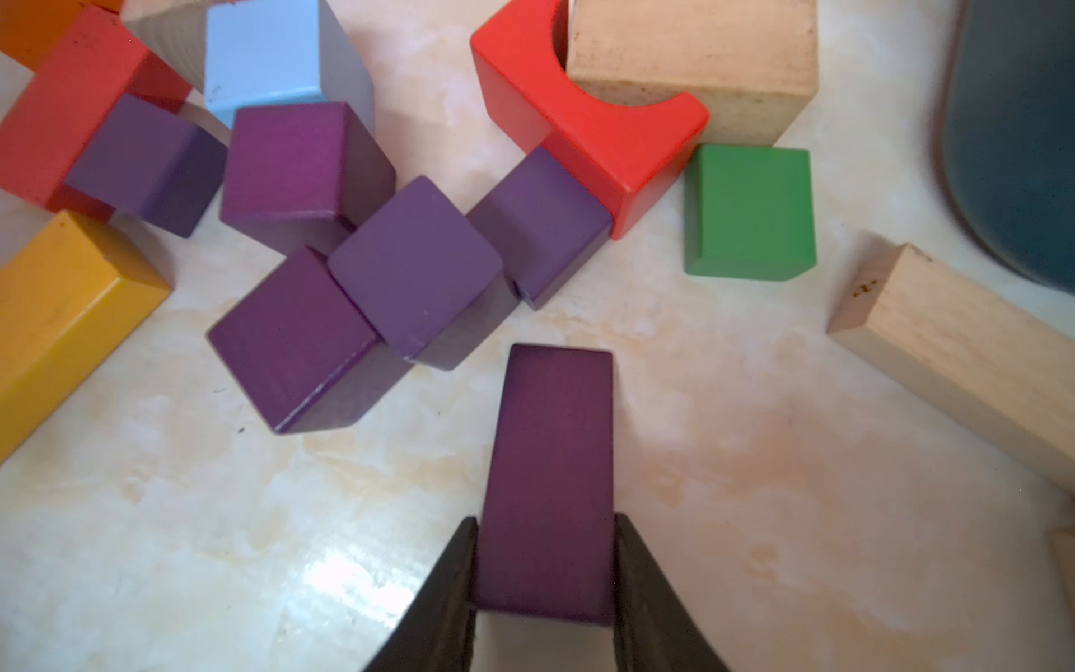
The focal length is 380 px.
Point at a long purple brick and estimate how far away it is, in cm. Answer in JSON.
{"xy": [543, 570], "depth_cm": 7.9}
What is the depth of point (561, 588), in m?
0.08
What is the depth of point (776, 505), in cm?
9.9
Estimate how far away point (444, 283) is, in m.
0.08
